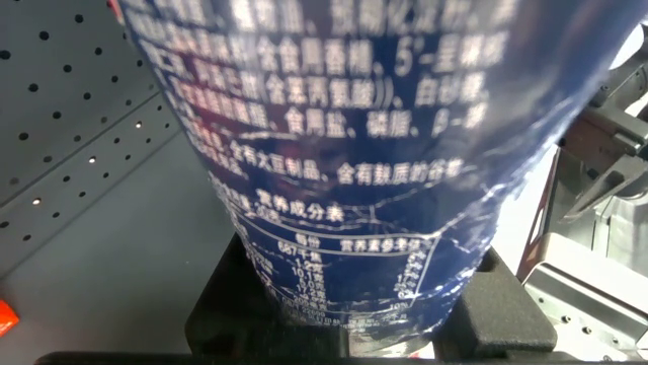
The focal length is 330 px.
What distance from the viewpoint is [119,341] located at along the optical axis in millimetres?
238

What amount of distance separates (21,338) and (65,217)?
0.296 feet

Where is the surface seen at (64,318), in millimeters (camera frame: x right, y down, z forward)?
(-190, 96, 243)

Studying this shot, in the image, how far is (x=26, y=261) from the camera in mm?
263

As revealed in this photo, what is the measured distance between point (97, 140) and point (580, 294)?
54.1cm

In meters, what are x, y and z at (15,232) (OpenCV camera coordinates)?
(-0.227, 0.034, 0.245)

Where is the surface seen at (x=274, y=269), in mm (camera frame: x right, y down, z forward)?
(-9, 15, 61)

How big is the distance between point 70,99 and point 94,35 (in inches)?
1.87

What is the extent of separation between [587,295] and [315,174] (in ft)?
1.652

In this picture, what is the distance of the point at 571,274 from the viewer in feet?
1.341

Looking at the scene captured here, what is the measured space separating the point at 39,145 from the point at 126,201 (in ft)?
0.269

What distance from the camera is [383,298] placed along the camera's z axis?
6.1cm

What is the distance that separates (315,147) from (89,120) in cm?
28.4

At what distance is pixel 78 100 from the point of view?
23.9 cm

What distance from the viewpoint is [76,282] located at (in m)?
0.258

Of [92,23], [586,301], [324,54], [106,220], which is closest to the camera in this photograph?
[324,54]

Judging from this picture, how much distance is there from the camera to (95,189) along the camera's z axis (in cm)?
28.7

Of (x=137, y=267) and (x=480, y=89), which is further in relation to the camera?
(x=137, y=267)

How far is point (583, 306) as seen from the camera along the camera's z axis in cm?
41.0

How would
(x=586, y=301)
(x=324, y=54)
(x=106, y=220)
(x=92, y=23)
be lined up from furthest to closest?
(x=586, y=301) > (x=106, y=220) > (x=92, y=23) > (x=324, y=54)

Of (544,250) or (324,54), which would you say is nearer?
(324,54)

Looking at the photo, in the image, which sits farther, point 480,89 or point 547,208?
point 547,208

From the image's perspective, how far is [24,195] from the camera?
0.782 feet
